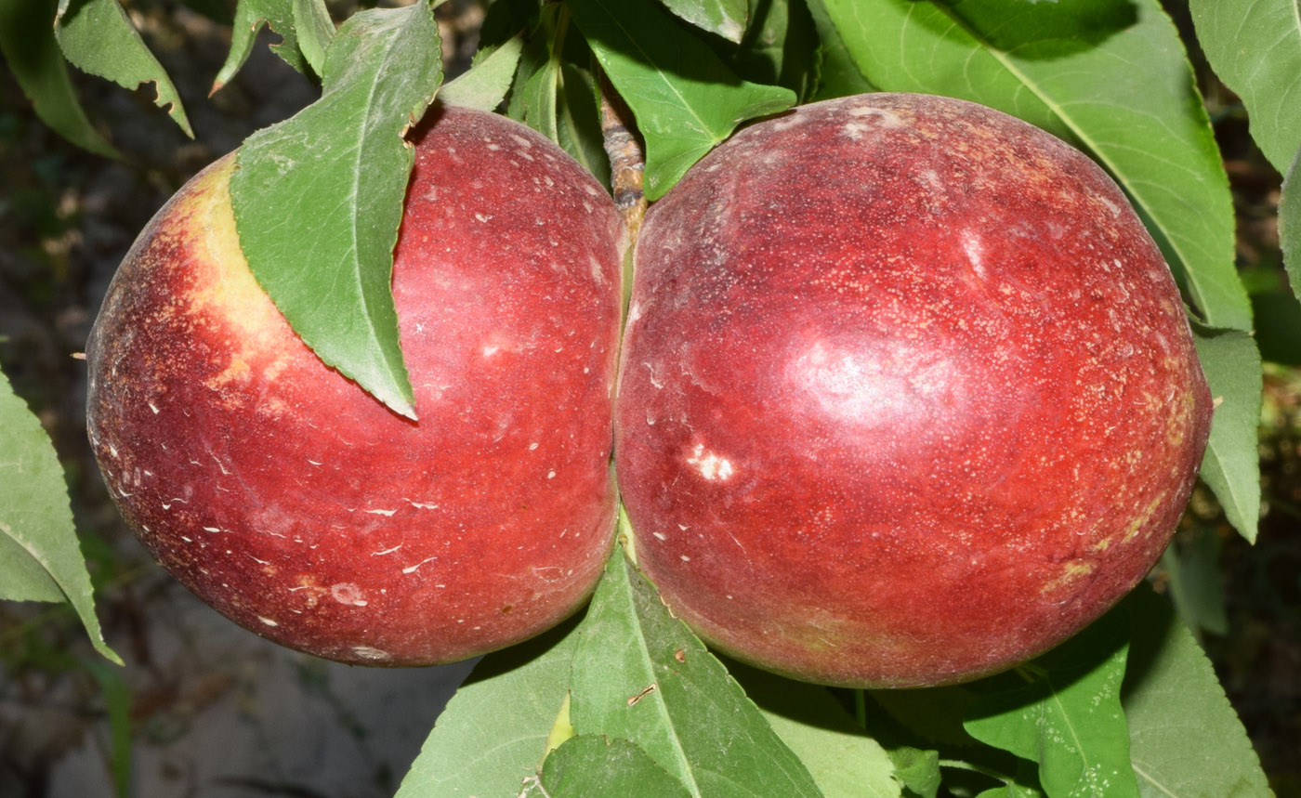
Checking: how far is the red nectarine fruit located at (901, 396) from the ripe nectarine pair located at (751, 413)? [inches]
Answer: 0.7
6 inches of clearance, enough for the red nectarine fruit located at (901, 396)?
Answer: yes
Estimate the physical length of the ripe nectarine pair located at (751, 413) from the picture. [inches]
Answer: 5.2
